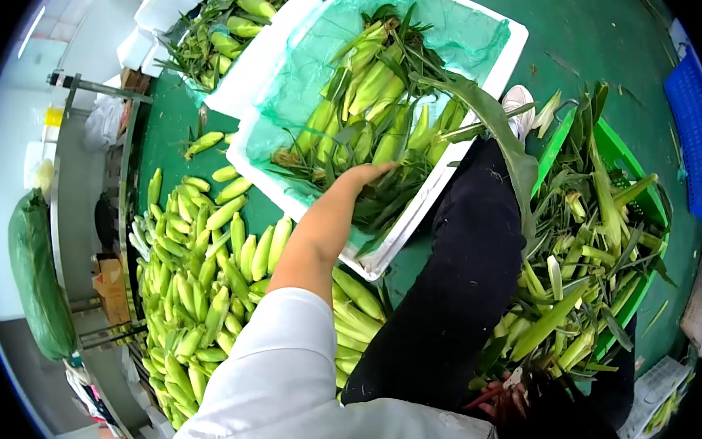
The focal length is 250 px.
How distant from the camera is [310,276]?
0.972ft

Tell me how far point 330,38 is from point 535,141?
0.64 m

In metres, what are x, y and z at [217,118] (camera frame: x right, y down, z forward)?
(-0.633, -0.476, 0.977)

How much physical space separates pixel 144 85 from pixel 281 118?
1890mm

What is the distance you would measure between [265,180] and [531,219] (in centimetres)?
49.9

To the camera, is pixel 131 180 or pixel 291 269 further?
pixel 131 180

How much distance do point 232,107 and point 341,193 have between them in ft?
1.20

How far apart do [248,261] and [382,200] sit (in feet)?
1.84

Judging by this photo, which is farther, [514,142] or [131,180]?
[131,180]

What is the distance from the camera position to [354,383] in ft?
1.16

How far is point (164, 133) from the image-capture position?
1145mm

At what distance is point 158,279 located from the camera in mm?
914

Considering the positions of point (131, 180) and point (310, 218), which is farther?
point (131, 180)

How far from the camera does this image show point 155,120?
119.6cm

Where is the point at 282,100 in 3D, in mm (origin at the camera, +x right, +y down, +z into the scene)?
(-165, -286, 533)

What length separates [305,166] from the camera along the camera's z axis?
0.67 m

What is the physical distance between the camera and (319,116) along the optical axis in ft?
2.11

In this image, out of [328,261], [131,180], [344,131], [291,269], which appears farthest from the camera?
[131,180]

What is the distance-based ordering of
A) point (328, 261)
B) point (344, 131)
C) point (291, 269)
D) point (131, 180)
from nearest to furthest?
1. point (291, 269)
2. point (328, 261)
3. point (344, 131)
4. point (131, 180)

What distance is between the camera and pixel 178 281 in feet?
2.63

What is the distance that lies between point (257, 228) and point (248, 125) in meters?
0.46

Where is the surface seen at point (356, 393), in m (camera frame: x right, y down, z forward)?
(0.009, 0.289, 0.337)

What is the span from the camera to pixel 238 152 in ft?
1.69
